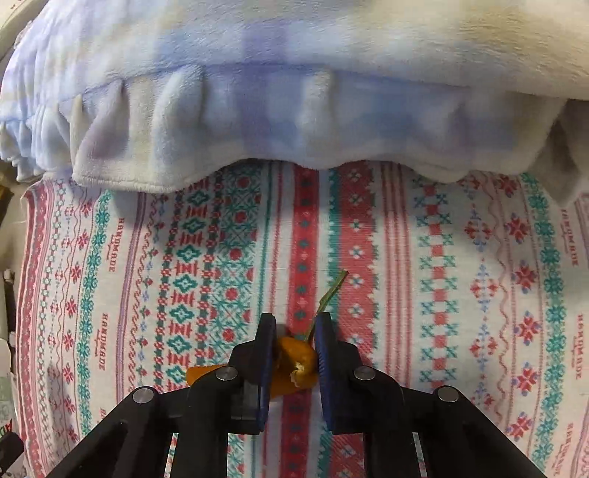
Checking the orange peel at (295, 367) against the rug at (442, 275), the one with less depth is the orange peel.
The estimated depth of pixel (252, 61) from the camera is 8 centimetres.
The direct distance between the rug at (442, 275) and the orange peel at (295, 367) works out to 9 centimetres.
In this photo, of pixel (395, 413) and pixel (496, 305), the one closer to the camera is pixel (395, 413).
